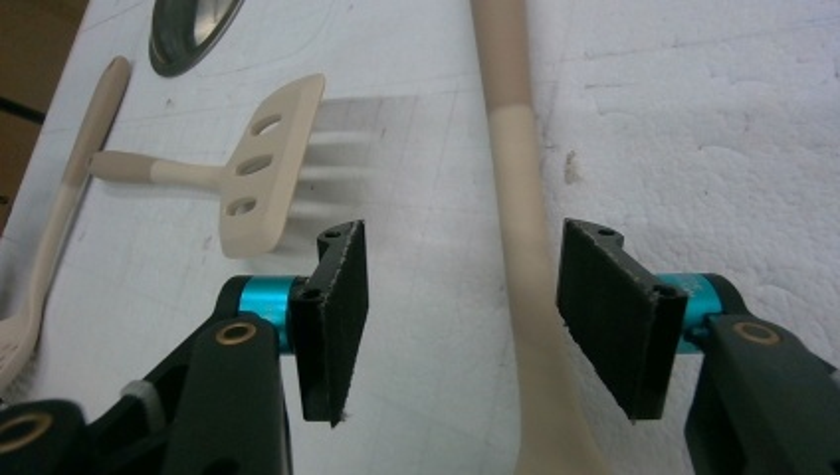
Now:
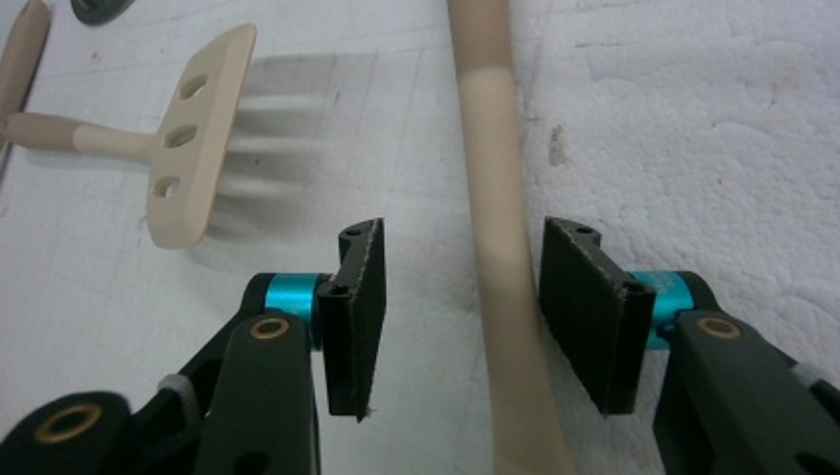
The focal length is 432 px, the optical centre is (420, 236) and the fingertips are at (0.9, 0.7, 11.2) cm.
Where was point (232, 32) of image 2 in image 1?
[303, 80]
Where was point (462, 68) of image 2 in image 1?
[490, 106]
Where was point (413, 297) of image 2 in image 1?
[449, 297]
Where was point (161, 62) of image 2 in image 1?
[228, 106]
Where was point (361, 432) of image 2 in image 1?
[402, 415]
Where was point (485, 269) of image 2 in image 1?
[510, 272]
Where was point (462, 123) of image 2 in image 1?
[491, 151]
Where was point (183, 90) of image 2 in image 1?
[253, 127]
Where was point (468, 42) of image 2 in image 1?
[495, 85]
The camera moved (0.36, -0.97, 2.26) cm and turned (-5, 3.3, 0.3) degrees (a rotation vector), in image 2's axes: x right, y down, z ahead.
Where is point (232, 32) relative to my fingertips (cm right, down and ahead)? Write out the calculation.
Match in image 1: (303, 80)
Lens distortion: small
Corrected for the turn = (303, 80) rotated by (5, -3.3, -0.3) degrees = (270, 33)
Disparity in x = 270 - 232 = 38 px
Pixels from centre = 270 - 420 = -150 px
Depth = (focal length * move right - pixels from centre * move ahead) / disparity = (432 * 0.36 - (-150) * 2.26) / 38 = (155.52 - (-339)) / 38 = 494.52 / 38 = 13.0 cm
Right of the camera = (x - centre x) * depth / focal length = (232 - 420) * 13.0 / 432 = -5.7 cm
Down from the camera = (y - centre y) * depth / focal length = (32 - 236) * 13.0 / 432 = -6.1 cm
From the fingertips = (right, down, depth) - fingertips = (-5.7, -6.1, 13.0) - (0.9, 0.7, 11.2) = (-6.6, -6.8, 1.8) cm
Would the fingertips close on that exact spot? no
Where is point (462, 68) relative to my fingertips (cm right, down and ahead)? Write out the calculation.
Match in image 1: (490, 106)
Lens distortion: small
Corrected for the turn = (490, 106) rotated by (5, -3.3, -0.3) degrees = (466, 65)
Disparity in x = 466 - 462 = 4 px, too small to triangulate
Depth: about 11.8 cm
Right of the camera = (x - centre x) * depth / focal length = (462 - 420) * 11.8 / 432 = 1.1 cm
Down from the camera = (y - centre y) * depth / focal length = (68 - 236) * 11.8 / 432 = -4.6 cm
From the fingertips = (right, down, depth) - fingertips = (1.1, -4.6, 11.8) - (0.9, 0.7, 11.2) = (0.2, -5.3, 0.6) cm
Would the fingertips close on that exact spot? no
